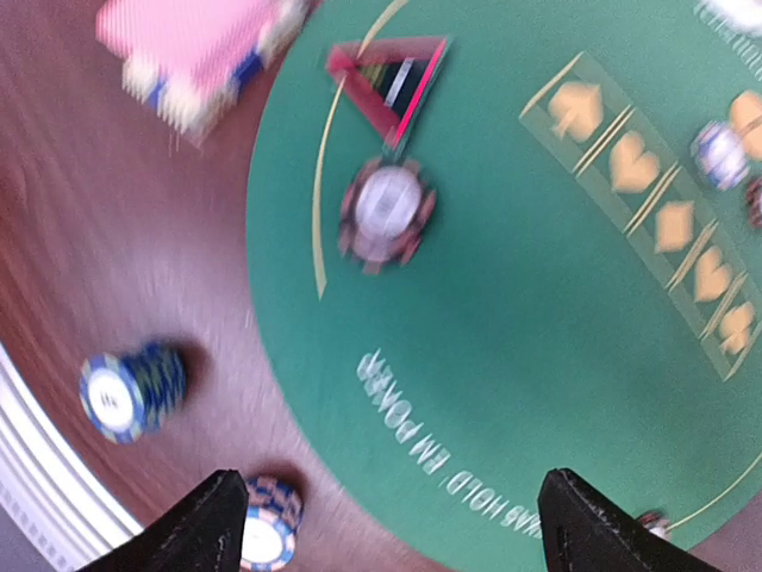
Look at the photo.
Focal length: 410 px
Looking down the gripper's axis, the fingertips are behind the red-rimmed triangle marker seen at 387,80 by 5.6 in.
